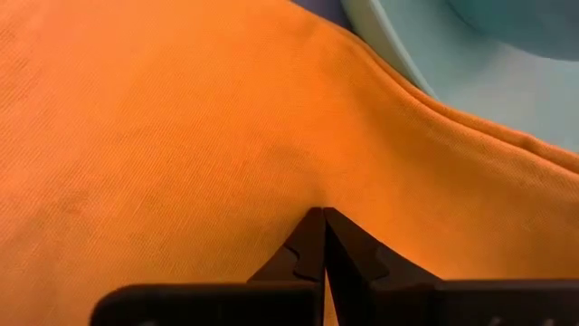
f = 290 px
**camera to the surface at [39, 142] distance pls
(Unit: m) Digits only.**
0.10

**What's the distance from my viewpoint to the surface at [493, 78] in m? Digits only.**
0.14

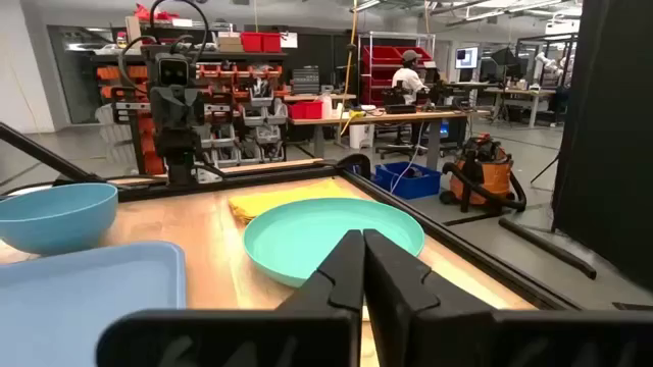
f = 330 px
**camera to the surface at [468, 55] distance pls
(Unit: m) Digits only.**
4.86

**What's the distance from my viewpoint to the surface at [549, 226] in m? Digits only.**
2.43

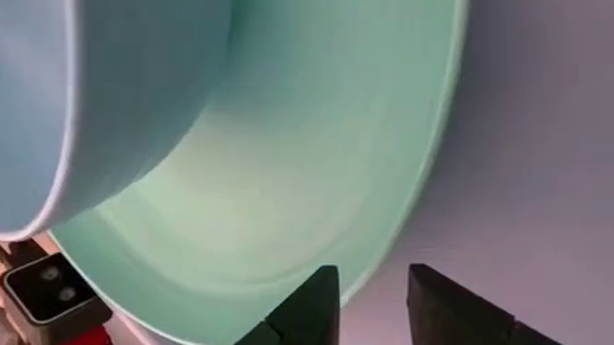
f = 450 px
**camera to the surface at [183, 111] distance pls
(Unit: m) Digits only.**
0.13

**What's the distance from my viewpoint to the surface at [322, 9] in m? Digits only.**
0.15

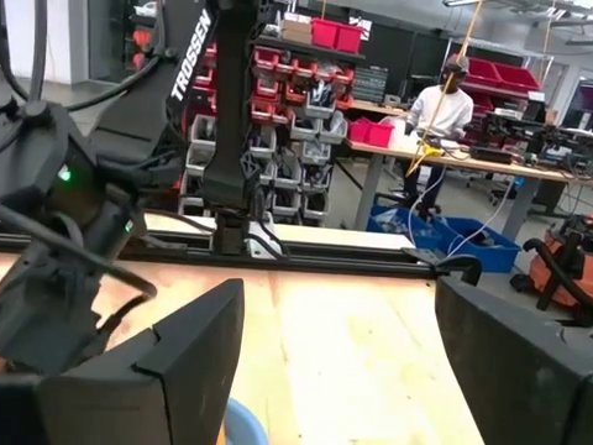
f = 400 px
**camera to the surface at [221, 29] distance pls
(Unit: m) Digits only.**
0.46

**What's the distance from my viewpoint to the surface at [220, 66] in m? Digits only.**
0.49

